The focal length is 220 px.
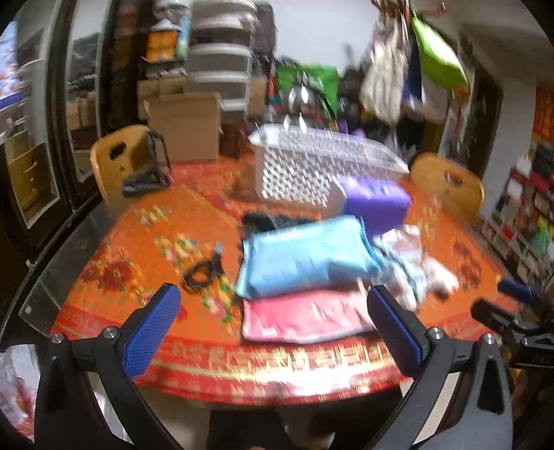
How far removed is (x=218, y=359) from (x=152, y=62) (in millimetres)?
1405

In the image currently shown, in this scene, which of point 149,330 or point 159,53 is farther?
point 159,53

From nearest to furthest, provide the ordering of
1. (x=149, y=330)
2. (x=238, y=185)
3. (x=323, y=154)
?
1. (x=149, y=330)
2. (x=323, y=154)
3. (x=238, y=185)

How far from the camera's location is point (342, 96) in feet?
3.999

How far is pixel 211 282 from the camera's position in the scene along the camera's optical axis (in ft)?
0.850

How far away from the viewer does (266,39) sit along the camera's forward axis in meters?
0.889

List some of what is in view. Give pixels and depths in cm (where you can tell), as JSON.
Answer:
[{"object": "black cable", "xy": [202, 272]}, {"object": "blue pack", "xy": [300, 260], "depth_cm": 21.7}, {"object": "pink pack", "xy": [304, 317], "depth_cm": 20.9}]

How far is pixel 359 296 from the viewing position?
0.221 metres

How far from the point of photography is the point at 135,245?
29.3 cm

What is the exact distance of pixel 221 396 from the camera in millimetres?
149

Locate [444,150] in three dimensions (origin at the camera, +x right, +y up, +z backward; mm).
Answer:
(1865, 818, -1818)

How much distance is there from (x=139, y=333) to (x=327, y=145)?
0.565 m

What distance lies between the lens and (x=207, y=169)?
55.9 centimetres

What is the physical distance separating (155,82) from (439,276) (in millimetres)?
1383

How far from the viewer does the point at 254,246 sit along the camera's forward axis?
261 mm

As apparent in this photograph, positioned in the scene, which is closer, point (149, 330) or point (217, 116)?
point (149, 330)

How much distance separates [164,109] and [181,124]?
0.070 m

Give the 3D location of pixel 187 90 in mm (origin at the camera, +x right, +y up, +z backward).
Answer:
(-306, 460, -606)
